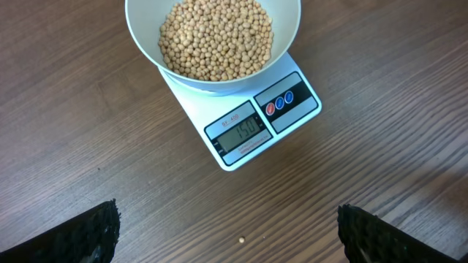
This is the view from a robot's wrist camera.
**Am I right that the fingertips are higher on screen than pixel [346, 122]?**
No.

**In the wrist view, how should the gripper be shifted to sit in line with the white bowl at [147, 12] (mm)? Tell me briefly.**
The move is 93mm left and 77mm up.

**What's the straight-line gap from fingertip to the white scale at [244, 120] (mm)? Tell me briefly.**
The white scale at [244, 120] is 202mm away.

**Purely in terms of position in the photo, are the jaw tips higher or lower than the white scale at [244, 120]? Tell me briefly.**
The jaw tips are lower in the photo.

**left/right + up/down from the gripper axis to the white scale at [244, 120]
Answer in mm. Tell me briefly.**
Move the gripper 13mm right and 43mm down.

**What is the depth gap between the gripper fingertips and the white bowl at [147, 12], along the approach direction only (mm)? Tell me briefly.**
Roughly 211mm ahead of the tips.

